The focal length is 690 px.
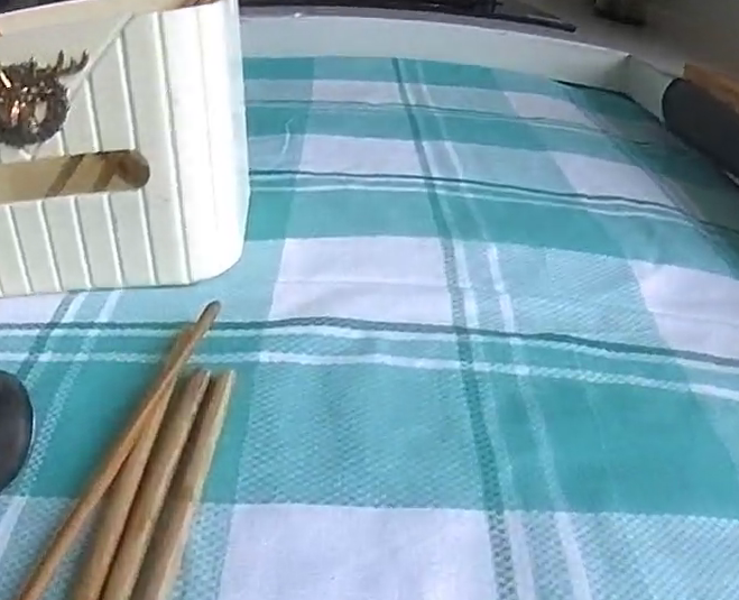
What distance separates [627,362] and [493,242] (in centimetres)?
10.5

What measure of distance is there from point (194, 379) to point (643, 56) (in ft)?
2.219

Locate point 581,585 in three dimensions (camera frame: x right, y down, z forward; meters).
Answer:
(0.064, 0.077, 0.180)

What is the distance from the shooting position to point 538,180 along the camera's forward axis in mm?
455

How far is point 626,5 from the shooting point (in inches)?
42.65

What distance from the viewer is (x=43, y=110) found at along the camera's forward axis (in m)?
0.252

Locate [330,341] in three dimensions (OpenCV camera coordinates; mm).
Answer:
(-16, 16, 273)

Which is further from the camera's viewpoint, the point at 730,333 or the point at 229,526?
the point at 730,333

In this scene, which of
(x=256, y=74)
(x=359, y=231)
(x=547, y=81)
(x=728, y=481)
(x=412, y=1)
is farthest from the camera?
(x=412, y=1)

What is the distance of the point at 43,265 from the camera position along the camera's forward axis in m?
0.290

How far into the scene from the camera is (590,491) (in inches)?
8.43

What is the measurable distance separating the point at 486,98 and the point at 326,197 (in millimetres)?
305

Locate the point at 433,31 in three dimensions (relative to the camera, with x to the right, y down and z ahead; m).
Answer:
(0.076, -0.288, 0.694)

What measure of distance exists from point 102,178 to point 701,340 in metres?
0.277

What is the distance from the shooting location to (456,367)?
0.266 meters

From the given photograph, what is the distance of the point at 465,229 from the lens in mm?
372

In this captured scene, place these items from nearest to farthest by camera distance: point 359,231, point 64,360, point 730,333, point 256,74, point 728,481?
point 728,481
point 64,360
point 730,333
point 359,231
point 256,74

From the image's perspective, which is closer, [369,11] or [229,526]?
[229,526]

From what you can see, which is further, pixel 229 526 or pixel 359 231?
pixel 359 231

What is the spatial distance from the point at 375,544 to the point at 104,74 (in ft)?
0.658

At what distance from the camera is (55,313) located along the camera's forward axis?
11.15 inches

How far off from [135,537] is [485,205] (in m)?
0.291

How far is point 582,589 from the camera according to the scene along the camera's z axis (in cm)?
17.9
